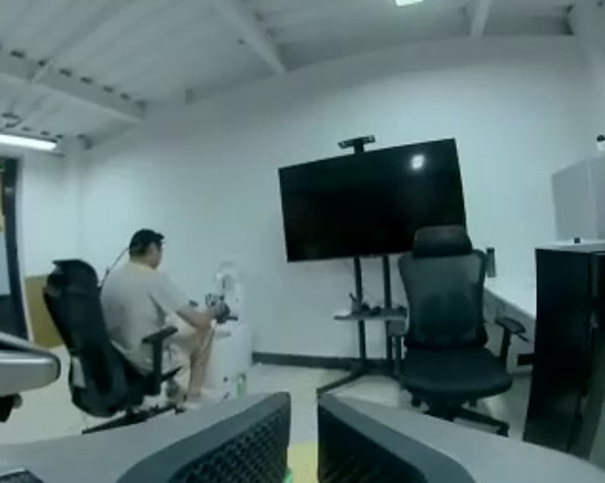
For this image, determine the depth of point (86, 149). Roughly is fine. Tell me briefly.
The picture puts point (86, 149) at a depth of 19ft.
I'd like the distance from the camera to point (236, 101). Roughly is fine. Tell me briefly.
The camera sees point (236, 101) at a depth of 14ft.
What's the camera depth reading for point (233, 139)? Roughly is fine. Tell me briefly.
Point (233, 139) appears at a camera distance of 14ft.
